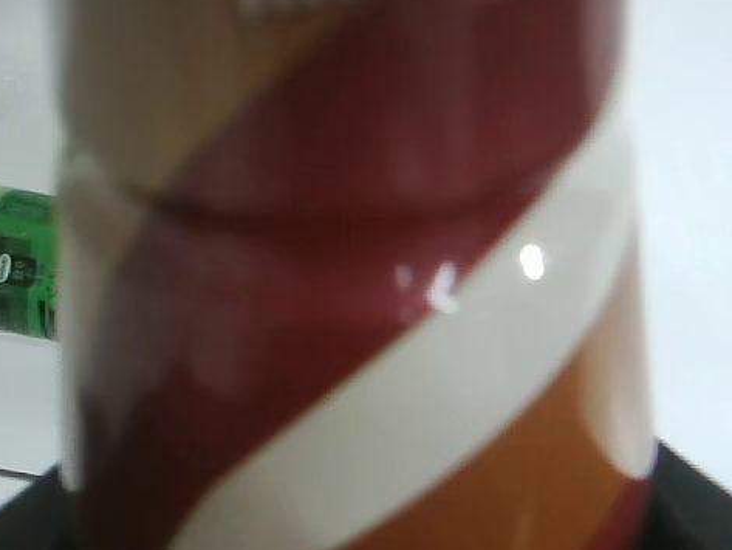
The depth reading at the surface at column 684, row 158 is 0.416 meters.
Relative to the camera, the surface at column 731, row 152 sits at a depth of 0.414 meters.
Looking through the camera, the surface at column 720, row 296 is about 0.414 meters away.
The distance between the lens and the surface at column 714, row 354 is 0.414 meters.
